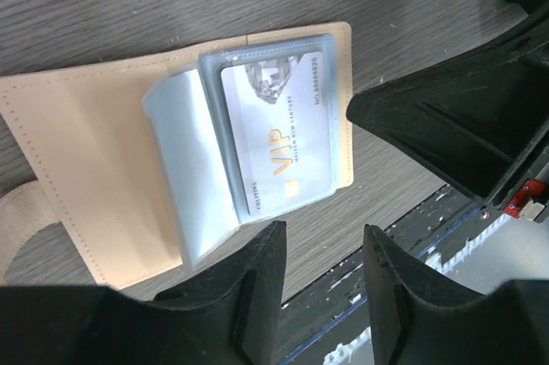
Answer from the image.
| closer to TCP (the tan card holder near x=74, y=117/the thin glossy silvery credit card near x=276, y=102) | The thin glossy silvery credit card |
